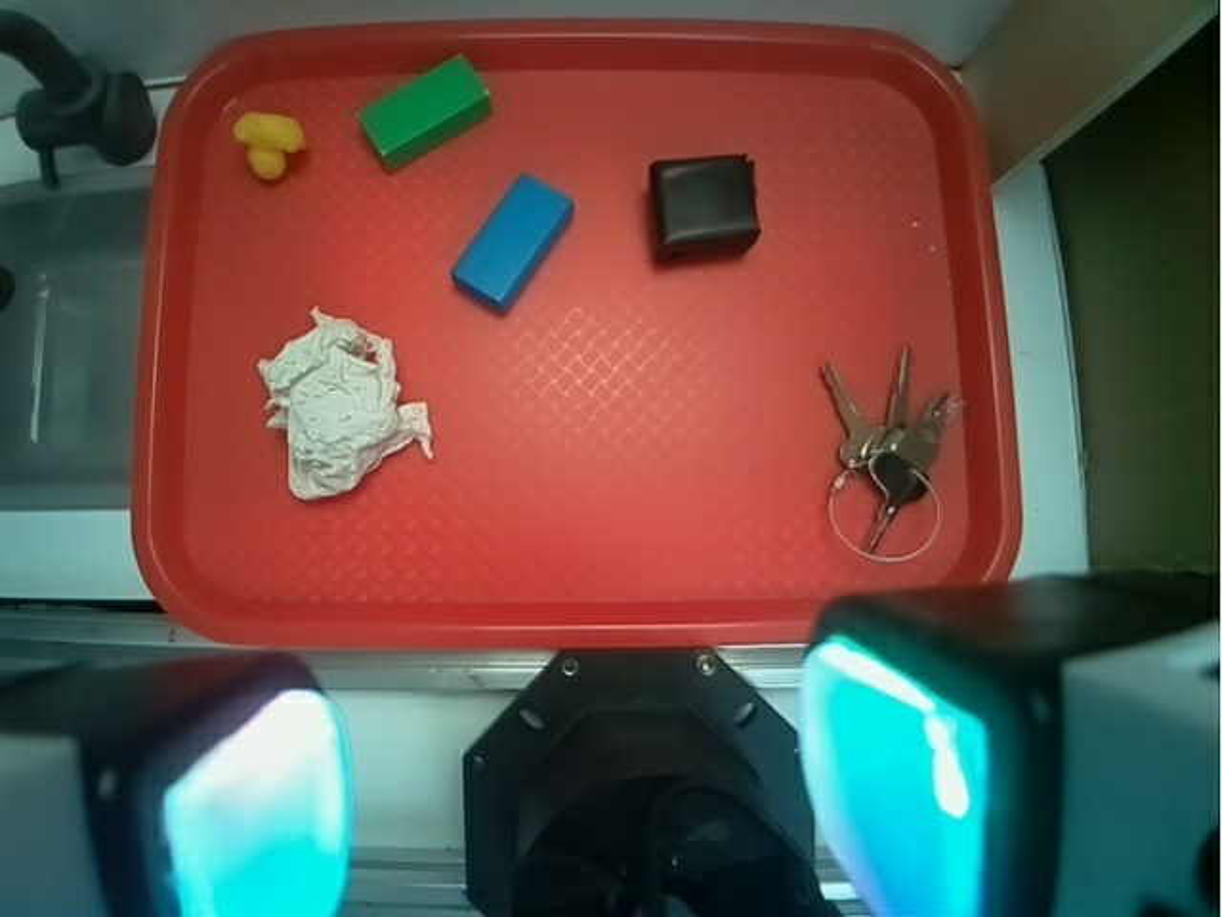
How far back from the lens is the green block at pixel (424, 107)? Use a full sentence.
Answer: The camera is separated from the green block at pixel (424, 107) by 293 mm.
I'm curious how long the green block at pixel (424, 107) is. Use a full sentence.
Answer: Lengthwise, the green block at pixel (424, 107) comes in at around 61 mm.
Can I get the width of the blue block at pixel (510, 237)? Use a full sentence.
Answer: Width-wise, the blue block at pixel (510, 237) comes in at 32 mm.
